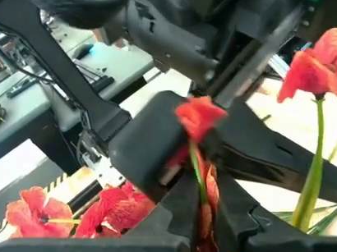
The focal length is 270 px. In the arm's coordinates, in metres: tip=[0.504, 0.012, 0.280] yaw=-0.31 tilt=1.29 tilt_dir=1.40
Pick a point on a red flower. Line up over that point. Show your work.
Red flower: at (199, 117)
Going straight down, the gripper lands at: (201, 182)
Error right in the picture ≈ 0.010 m
Error up in the picture ≈ 0.009 m
Picture right, in the arm's axes = (cos(yaw), sin(yaw)) = (cos(-0.31), sin(-0.31)) = (0.952, -0.305)
Picture up, in the arm's axes = (-sin(yaw), cos(yaw)) = (0.305, 0.952)
Move = error right × picture right + error up × picture up = 0.010 × (0.952, -0.305) + 0.009 × (0.305, 0.952) = (0.012, 0.006) m
New position = tip + move = (0.504, 0.012) + (0.012, 0.006) = (0.516, 0.018) m
Length of the move = √(0.012² + 0.006²) = 0.013 m
Lined up before the move (within 0.02 m)? 0.013 < 0.02, so yes
